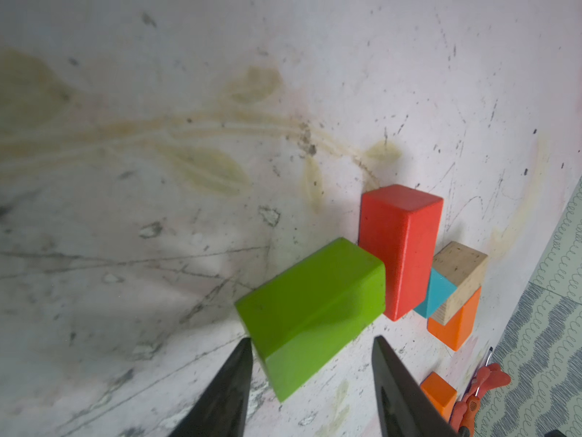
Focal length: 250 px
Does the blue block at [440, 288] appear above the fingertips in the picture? Yes.
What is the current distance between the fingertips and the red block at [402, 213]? 6.6cm.
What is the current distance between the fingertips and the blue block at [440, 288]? 10.0cm.
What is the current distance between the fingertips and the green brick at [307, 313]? 1.6cm.
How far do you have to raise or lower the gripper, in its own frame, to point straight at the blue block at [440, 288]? 2.2cm down.
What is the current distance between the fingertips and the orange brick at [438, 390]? 28.1cm.
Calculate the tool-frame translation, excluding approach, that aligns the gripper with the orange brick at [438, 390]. 14.6cm to the right, 21.5cm down.
